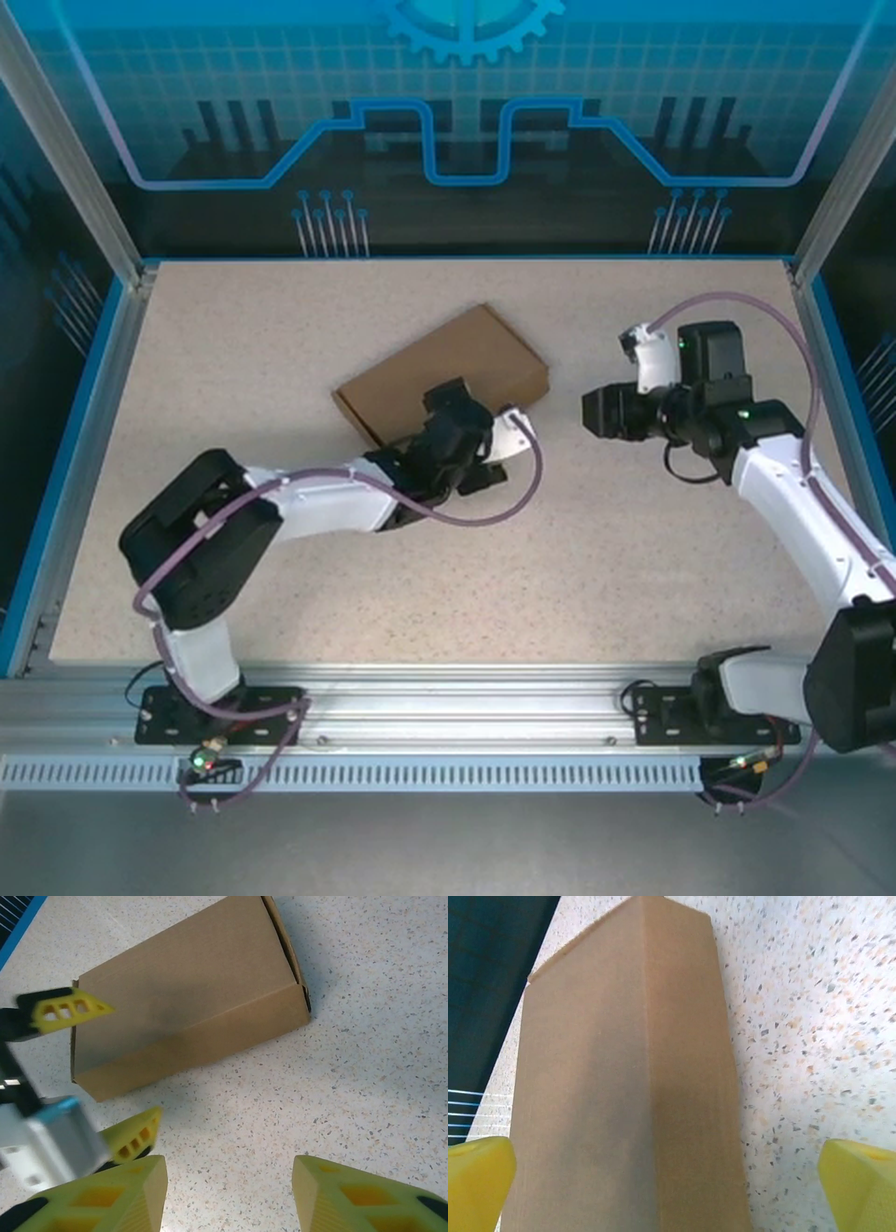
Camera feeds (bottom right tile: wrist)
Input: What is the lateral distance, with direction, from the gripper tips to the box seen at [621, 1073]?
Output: Seen from the wrist camera, the box seen at [621, 1073] is offset from the fingertips by 2.3 cm to the left.
